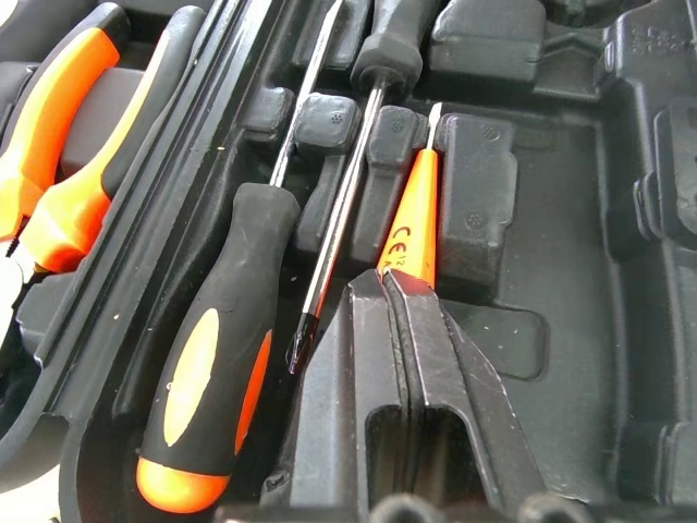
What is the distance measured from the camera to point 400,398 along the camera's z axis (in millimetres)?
62

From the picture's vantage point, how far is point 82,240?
12.0 cm

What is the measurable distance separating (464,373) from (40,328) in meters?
0.11

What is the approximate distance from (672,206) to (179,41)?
6.11 inches

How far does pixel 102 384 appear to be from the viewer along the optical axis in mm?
99

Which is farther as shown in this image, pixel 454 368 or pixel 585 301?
pixel 585 301

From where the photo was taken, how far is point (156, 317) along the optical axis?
0.11 meters

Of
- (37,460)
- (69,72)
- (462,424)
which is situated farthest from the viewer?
(69,72)

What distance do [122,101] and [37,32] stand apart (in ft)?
0.15

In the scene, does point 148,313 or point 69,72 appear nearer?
point 148,313

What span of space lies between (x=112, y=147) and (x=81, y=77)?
42 mm

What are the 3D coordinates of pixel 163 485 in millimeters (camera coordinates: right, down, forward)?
(-41, 49, 94)

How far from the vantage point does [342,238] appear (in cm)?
12.2

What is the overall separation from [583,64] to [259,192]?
11.7cm

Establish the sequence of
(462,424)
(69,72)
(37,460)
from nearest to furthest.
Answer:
(462,424) < (37,460) < (69,72)

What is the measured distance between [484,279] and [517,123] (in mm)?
65

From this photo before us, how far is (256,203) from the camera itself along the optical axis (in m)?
0.12

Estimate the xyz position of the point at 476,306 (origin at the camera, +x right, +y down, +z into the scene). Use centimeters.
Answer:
(3.7, 1.2, 12.5)

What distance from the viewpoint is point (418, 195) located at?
120 millimetres

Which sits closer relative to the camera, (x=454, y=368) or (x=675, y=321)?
(x=454, y=368)

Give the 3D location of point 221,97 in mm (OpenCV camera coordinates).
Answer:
(-39, -51, 133)

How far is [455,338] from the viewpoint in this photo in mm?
92

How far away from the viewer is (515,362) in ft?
0.39
